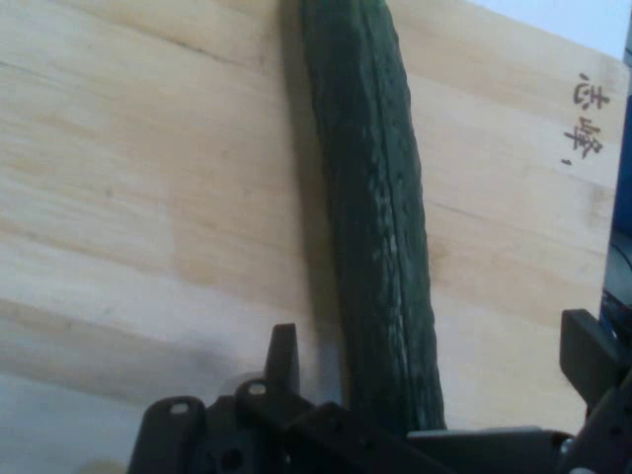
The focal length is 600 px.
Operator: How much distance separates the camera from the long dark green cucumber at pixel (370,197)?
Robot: 222 mm
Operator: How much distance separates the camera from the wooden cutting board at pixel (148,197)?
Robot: 241 mm
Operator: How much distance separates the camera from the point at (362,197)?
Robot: 223 mm
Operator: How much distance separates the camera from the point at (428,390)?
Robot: 215 mm
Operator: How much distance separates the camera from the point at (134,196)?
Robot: 240 mm
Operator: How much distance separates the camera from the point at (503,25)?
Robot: 294 mm
